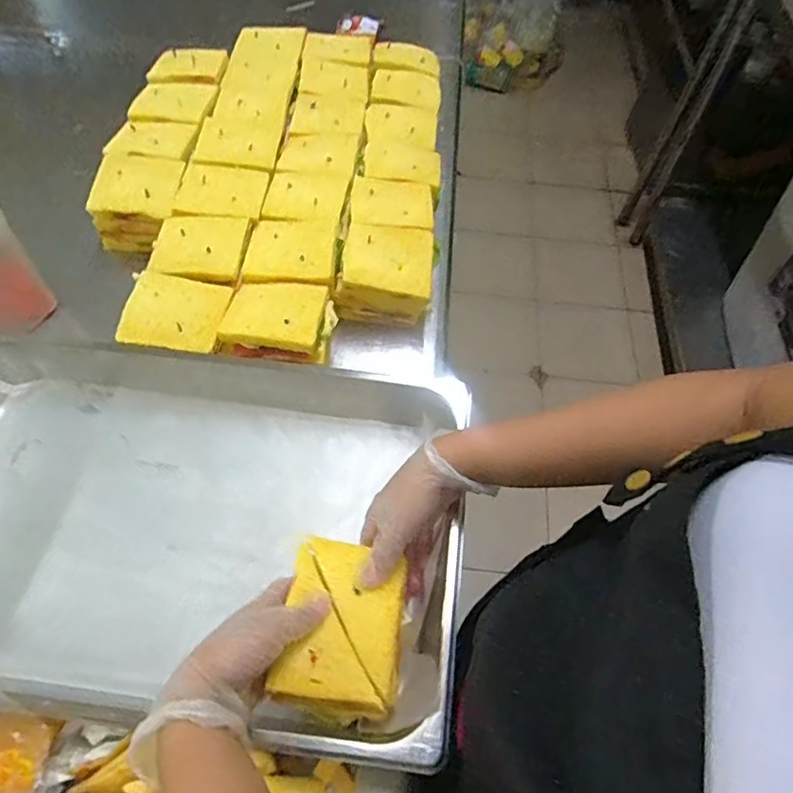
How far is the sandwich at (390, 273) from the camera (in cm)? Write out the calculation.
Endpoints: (337, 273), (433, 273)
True span ~ 11.4 cm
Apparent span = 433 - 337 = 96 px
Focal length ~ 540 px
Distance from the camera = focal length * true span / apparent span = 540 * 11.4 / 96 = 64.1 cm
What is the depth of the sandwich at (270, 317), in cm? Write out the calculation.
Endpoints: (224, 314), (336, 325)
True span ~ 12.2 cm
Apparent span = sqrt((336 - 224)**2 + (325 - 314)**2) = 113 px
Distance from the camera = focal length * true span / apparent span = 540 * 12.2 / 113 = 58.3 cm
